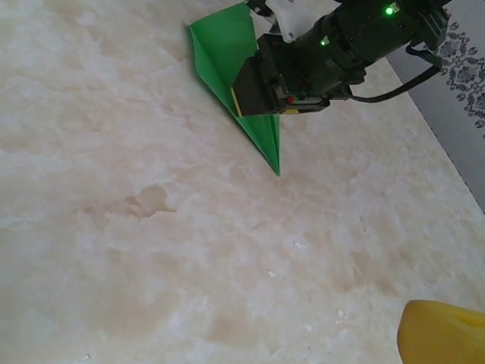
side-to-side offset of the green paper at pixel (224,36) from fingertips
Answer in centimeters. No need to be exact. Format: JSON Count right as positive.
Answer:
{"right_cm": 3}
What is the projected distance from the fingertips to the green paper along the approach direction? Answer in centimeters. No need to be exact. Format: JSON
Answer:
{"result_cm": 41}
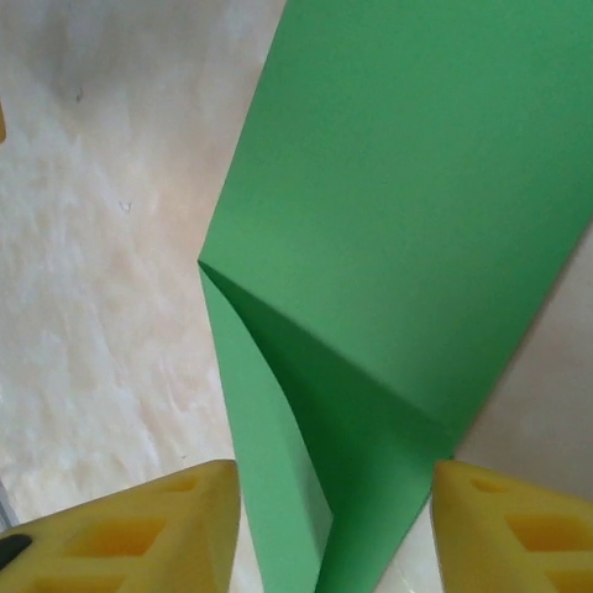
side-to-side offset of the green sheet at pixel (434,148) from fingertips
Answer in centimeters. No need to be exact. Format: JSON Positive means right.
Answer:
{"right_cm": 2}
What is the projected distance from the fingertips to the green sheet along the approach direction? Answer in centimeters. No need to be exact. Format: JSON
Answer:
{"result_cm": 5}
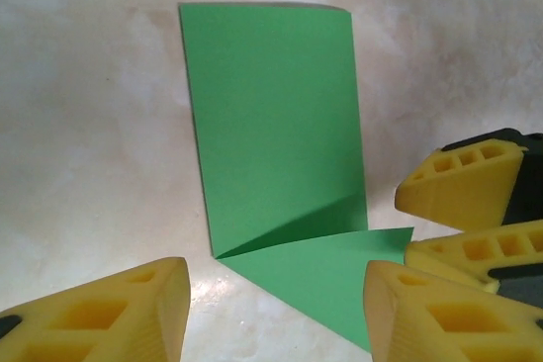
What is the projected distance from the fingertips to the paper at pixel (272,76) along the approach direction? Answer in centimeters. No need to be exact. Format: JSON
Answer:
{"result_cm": 10}
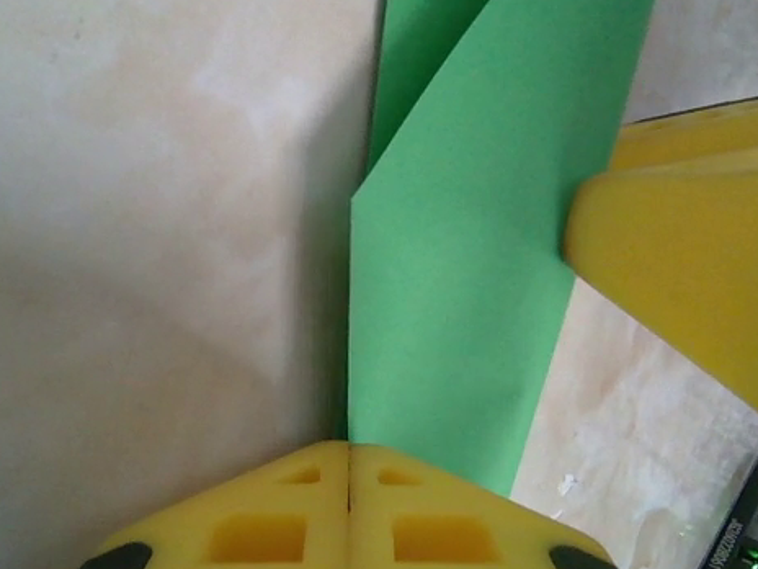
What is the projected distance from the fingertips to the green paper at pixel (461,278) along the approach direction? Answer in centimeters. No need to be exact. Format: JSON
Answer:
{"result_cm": 2}
